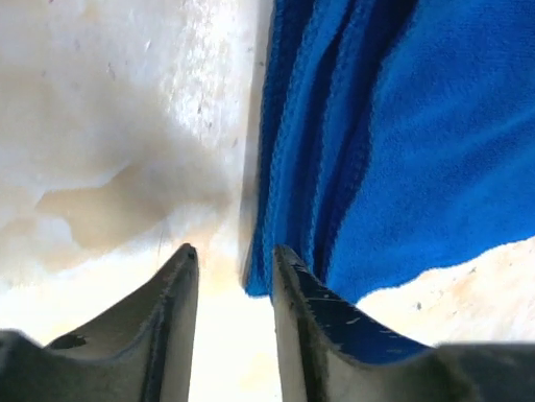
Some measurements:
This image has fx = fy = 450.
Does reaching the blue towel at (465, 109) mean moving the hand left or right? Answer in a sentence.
For alignment with the blue towel, the direction of travel is right.
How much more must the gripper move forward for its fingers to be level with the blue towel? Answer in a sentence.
In the pointing direction, the distance still to close between the jaws and the blue towel is 6.1 cm.
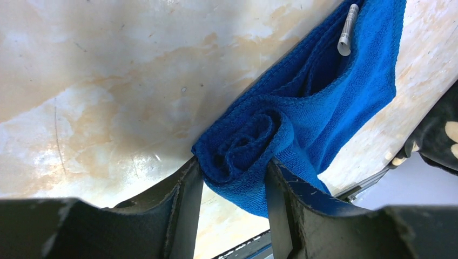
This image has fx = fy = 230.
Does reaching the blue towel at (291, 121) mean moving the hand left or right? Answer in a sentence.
For alignment with the blue towel, the direction of travel is right.
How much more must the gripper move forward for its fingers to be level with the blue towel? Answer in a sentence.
In the pointing direction, the distance still to close between the jaws and the blue towel is 1.6 cm.
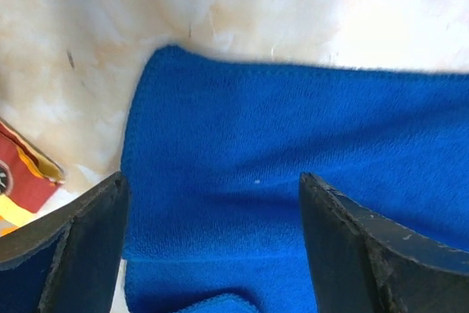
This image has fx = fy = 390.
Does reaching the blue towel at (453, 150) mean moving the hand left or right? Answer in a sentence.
For alignment with the blue towel, the direction of travel is right.
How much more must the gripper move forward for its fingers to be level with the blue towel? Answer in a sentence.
In the pointing direction, the distance still to close between the jaws and the blue towel is 4.0 cm.
